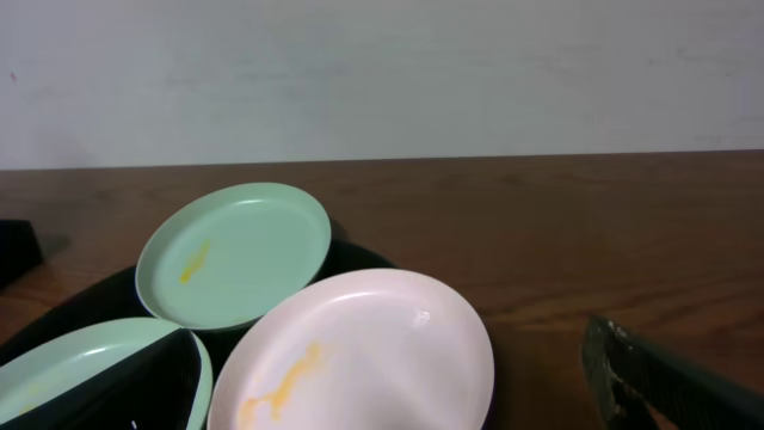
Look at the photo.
### State the up/down offset of the white plate at (364, 356) from the gripper's pointing line in the gripper frame. Give it in metres. Roughly is fine.
down: 0.13 metres

### left or right for the white plate at (364, 356)
left

### Checking: how far is the white plate at (364, 356) from my camera right now? Give it in metres. Roughly is fine.
about 0.27 metres

